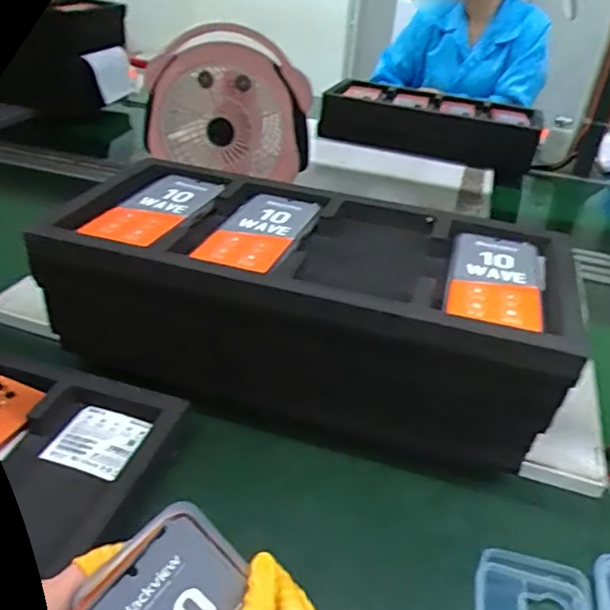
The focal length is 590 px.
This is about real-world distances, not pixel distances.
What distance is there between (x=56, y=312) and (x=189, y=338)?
0.451ft

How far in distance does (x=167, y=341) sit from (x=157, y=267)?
0.290 feet

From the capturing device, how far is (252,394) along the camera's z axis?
0.572 metres

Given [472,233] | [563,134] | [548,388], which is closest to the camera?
[548,388]

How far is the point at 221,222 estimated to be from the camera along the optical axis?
0.606 metres

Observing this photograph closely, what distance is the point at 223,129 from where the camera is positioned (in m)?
0.860

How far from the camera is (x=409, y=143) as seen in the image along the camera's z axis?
1322mm

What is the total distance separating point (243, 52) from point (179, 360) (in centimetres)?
48.8

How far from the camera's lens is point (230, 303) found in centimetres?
49.0

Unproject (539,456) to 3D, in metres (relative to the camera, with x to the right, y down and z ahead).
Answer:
(0.216, 0.140, 0.541)

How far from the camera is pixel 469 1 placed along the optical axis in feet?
4.879

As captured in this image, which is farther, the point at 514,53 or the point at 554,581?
the point at 514,53

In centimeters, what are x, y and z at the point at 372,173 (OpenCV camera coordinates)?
(13.7, -26.9, 119.3)

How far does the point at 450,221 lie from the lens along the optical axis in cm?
60.4

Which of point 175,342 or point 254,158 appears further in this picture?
point 254,158

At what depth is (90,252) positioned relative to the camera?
1.664ft

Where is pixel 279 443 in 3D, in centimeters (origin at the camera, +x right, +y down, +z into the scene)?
(-2.6, 13.7, 57.8)

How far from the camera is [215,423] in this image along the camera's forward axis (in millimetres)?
591

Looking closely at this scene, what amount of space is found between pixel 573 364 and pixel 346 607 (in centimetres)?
25.0

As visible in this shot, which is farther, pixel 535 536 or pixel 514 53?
pixel 514 53

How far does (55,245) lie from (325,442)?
30.9 centimetres

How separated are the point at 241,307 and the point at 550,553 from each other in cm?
33.4

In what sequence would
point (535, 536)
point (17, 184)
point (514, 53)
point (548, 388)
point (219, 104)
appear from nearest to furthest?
point (548, 388) < point (535, 536) < point (219, 104) < point (17, 184) < point (514, 53)
